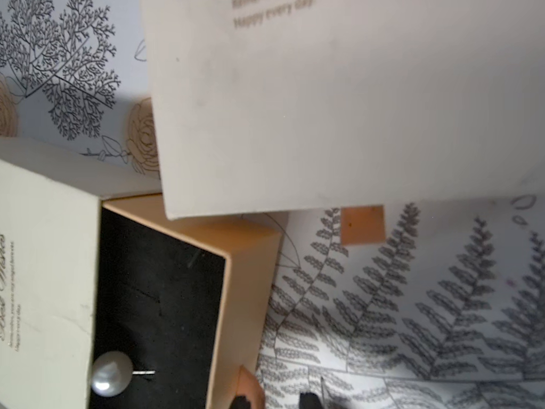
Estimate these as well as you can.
Tell me how far into the scene the small pearl-like bead sits, measured from the camera. ~0.121 metres
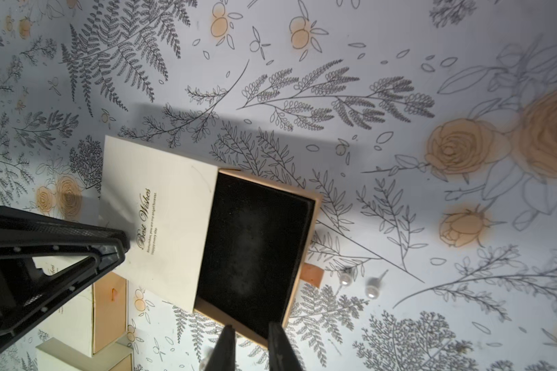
Tell me how far into the scene the cream jewelry box @ (217, 226) sits, measured from the camera. ~0.145 metres
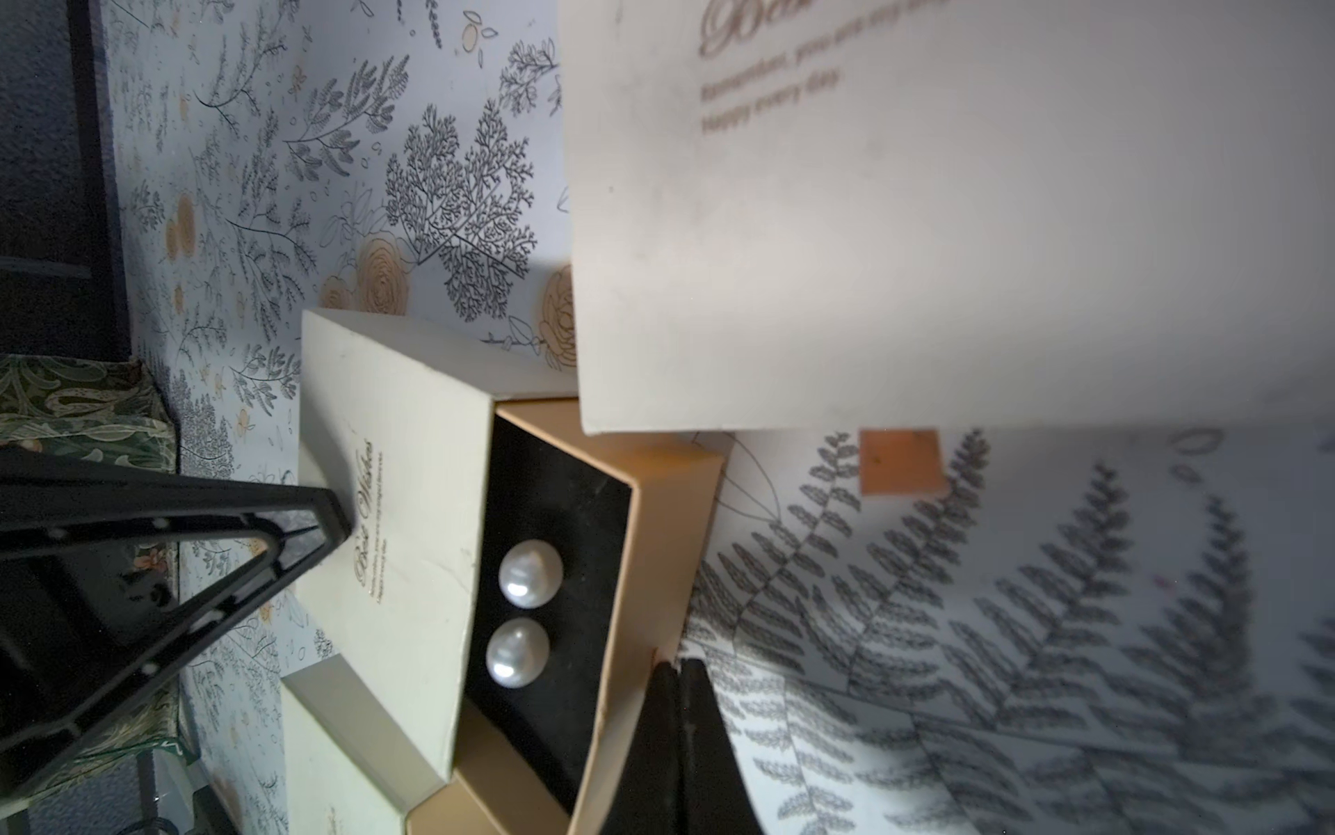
Tell me how far into the scene the pearly round earring @ (530, 566) sits, measured from the camera. ~0.115 metres
